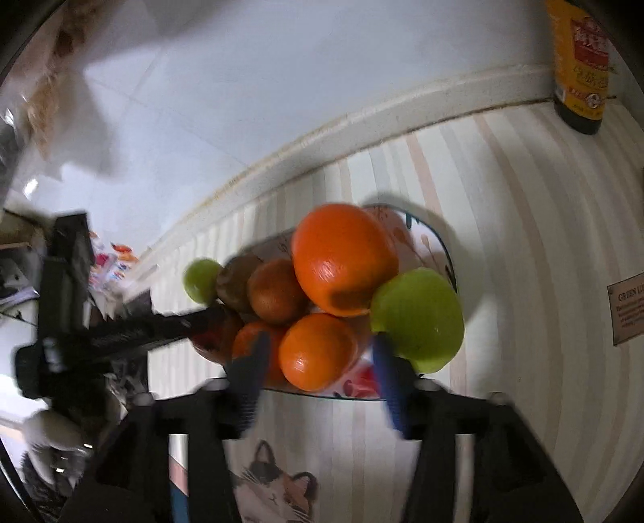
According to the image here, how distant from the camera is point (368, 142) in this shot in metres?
0.241

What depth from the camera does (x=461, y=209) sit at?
178 mm

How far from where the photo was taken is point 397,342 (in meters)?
0.116

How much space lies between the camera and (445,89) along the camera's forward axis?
168mm

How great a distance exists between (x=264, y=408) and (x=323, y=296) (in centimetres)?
16.5

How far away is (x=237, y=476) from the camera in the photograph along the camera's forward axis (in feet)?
0.753

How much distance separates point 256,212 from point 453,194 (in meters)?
0.246

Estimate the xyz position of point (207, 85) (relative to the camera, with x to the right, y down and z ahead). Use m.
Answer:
(-0.106, -0.175, 0.164)

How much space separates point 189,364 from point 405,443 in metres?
0.326

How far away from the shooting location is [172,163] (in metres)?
0.254

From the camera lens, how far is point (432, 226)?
190 mm

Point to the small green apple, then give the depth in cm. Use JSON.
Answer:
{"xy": [419, 314], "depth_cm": 11.1}

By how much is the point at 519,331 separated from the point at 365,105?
24.3cm

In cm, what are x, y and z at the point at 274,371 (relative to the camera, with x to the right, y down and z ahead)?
(-3.7, 7.7, 18.3)

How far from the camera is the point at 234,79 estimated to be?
0.166 meters

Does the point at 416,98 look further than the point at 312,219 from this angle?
Yes

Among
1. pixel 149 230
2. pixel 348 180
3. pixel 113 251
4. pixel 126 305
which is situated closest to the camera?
pixel 348 180

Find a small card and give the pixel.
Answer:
[628,310]

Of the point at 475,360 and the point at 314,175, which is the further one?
the point at 314,175
